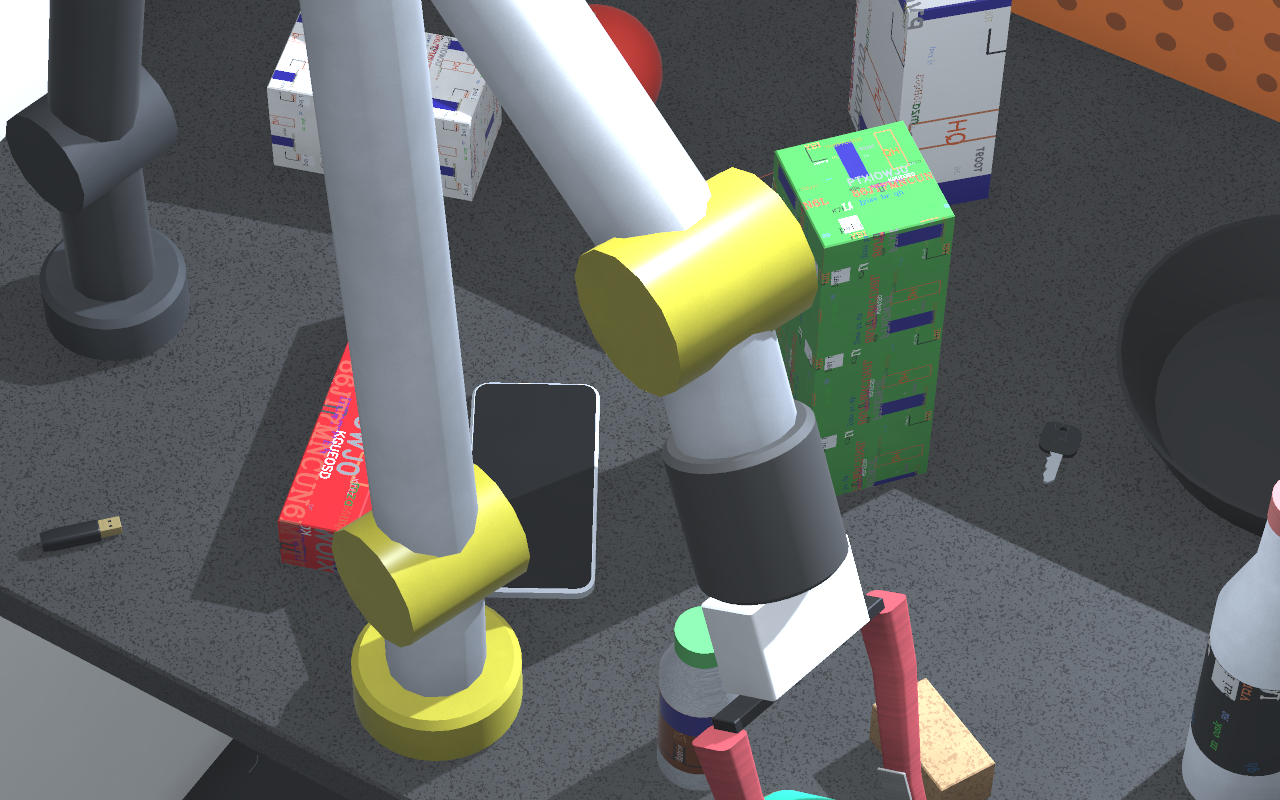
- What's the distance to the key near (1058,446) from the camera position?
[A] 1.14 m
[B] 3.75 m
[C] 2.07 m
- [C]
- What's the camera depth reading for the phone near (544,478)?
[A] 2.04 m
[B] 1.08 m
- [A]
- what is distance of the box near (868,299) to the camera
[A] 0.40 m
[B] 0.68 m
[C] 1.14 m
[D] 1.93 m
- [D]
